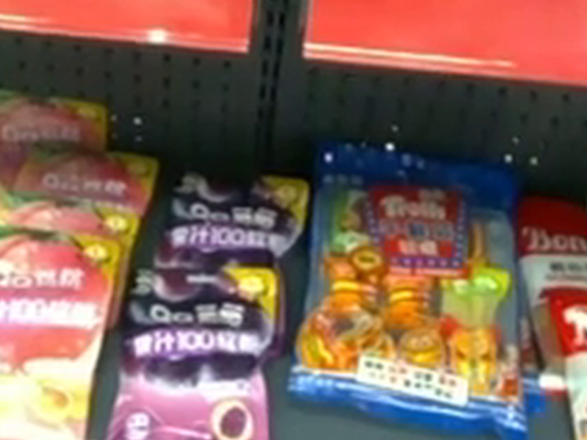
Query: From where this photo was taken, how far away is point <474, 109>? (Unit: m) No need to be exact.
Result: About 0.74m
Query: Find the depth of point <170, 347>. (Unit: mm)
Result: About 642mm
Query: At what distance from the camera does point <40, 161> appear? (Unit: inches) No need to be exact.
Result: About 29in
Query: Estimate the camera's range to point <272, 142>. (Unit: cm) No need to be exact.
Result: About 77cm
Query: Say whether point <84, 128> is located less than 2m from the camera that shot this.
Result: Yes
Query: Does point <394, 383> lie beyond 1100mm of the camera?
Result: No
